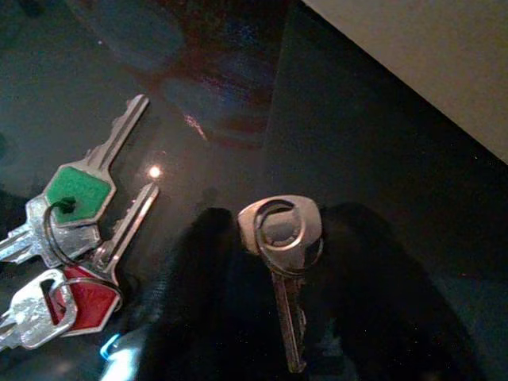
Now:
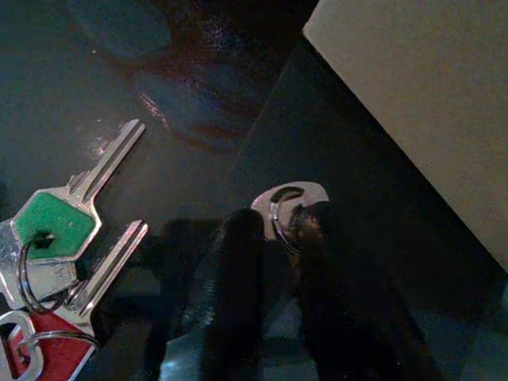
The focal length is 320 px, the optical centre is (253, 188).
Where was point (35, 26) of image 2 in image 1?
[49, 29]
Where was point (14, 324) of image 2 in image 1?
[52, 280]
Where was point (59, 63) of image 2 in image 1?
[70, 56]
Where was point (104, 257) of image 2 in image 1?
[122, 219]
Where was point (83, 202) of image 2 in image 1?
[99, 170]
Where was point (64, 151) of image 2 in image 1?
[80, 129]
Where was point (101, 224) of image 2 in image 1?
[116, 189]
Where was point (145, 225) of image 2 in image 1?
[156, 187]
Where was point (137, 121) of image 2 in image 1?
[140, 97]
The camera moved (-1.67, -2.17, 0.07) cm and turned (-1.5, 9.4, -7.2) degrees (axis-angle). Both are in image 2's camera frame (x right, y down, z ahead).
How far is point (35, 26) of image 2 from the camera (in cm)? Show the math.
Match in image 1: (49, 29)
Lens distortion: small
Without the rotation = (49, 29) rotated by (1.5, -9.4, 7.2) degrees = (-12, -34)
Parallax in y = -34 - 26 = -60 px
Pixels from centre = -34 - 188 = -222 px
Depth = (focal length × move down - pixels from centre × move ahead) / parallax = (320 × (-2.17) - (-222) × 0.07) / (-60) = (-694.4 - (-15.54)) / (-60) = -678.86 / (-60) = 11.3 cm
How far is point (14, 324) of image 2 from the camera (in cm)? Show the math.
Match in image 1: (52, 280)
Lens distortion: small
Without the rotation = (52, 280) rotated by (1.5, -9.4, 7.2) degrees = (-40, 250)
Parallax in y = 250 - 324 = -74 px
Pixels from centre = 250 - 188 = 62 px
Depth = (focal length × move down - pixels from centre × move ahead) / parallax = (320 × (-2.17) - 62 × 0.07) / (-74) = (-694.4 - 4.34) / (-74) = -698.74 / (-74) = 9.4 cm
